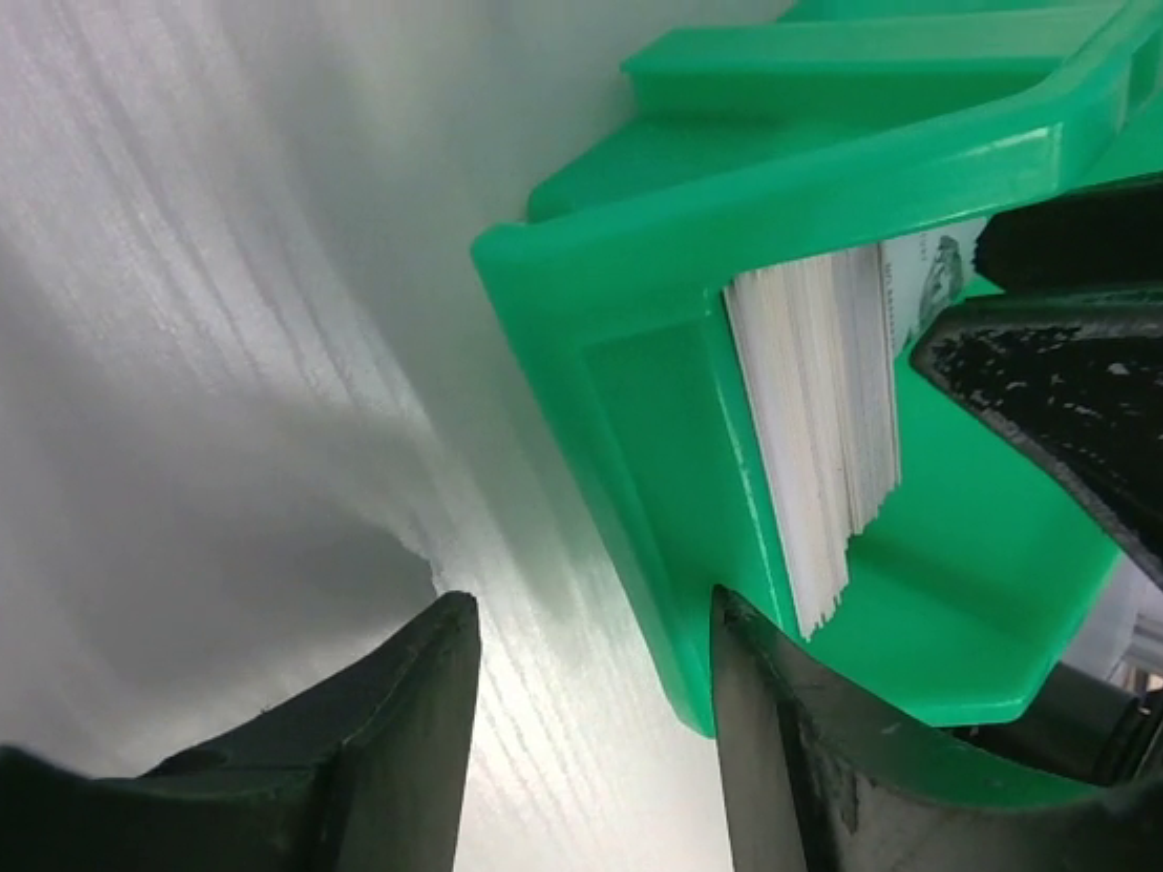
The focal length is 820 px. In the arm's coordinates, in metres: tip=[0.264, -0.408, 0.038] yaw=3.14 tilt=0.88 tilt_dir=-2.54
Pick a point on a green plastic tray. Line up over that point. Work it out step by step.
Green plastic tray: pixel (735, 120)
Spot straight below the gripper: (512, 569)
Error right in the image ≈ 0.027 m
Error up in the image ≈ 0.081 m
Image right, in the arm's axes = (cos(yaw), sin(yaw)) = (cos(3.14), sin(3.14)) = (-1.000, 0.002)
Image up, in the arm's axes = (-sin(yaw), cos(yaw)) = (-0.002, -1.000)
Move = error right × image right + error up × image up = 0.027 × (-1.000, 0.002) + 0.081 × (-0.002, -1.000) = (-0.027, -0.081) m
New position = tip + move = (0.264, -0.408) + (-0.027, -0.081) = (0.237, -0.489) m
Distance to move = √((-0.027)² + (-0.081)²) = 0.085 m
Lined up before moving (within 0.02 m)? 0.085 ≥ 0.02, so no
